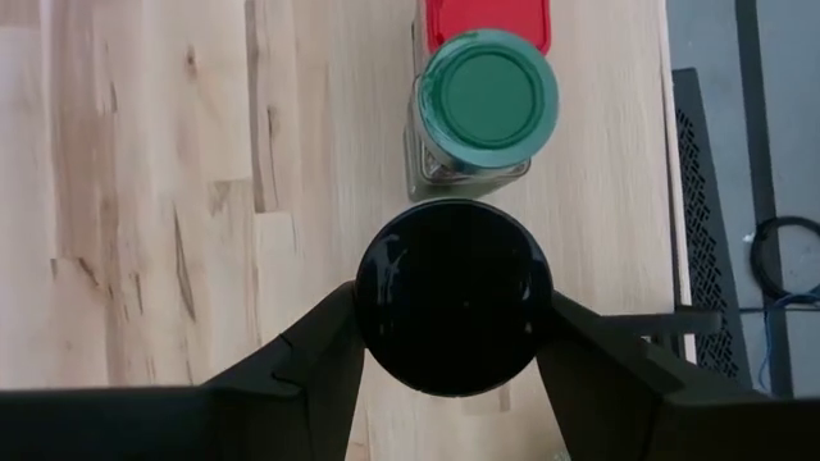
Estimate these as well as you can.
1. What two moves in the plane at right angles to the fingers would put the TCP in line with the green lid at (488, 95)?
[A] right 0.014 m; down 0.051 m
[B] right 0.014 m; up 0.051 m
B
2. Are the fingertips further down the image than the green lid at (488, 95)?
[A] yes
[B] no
A
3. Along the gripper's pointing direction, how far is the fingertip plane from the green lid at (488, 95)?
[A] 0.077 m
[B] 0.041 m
B
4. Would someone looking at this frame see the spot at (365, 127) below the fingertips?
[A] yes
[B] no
B
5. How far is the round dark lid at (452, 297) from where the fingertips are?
0.020 m.
